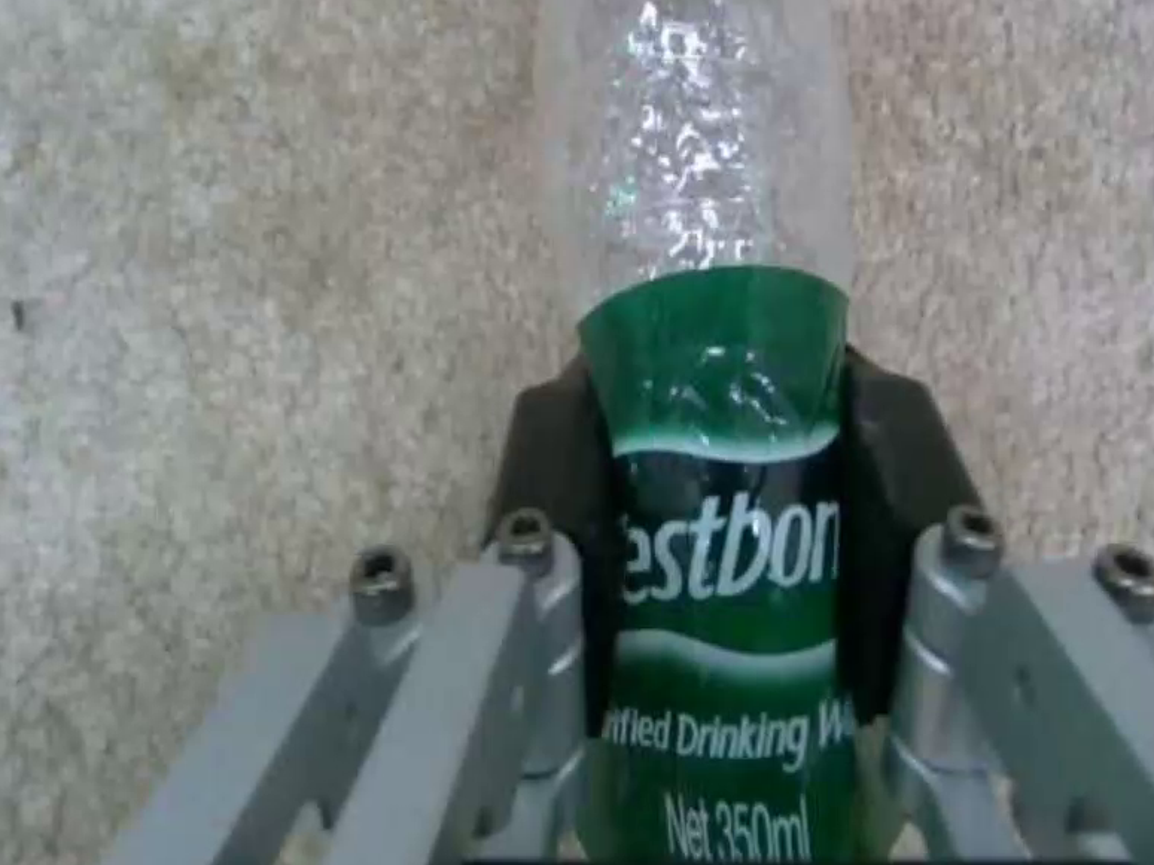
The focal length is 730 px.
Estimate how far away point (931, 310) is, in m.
0.15
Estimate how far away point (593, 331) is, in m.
0.11
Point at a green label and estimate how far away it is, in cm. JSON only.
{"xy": [724, 758], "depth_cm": 9.7}
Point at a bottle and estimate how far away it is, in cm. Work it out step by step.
Pixel: (694, 110)
Edge pixels: (587, 358), (842, 354)
Apparent size = √((842 - 587)² + (358 - 354)²) = 255 px
Actual size ≈ 3.8 cm
Distance from the camera = focal length × actual size / apparent size = 730 × 3.8 / 255 = 10.9 cm
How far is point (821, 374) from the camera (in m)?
0.11
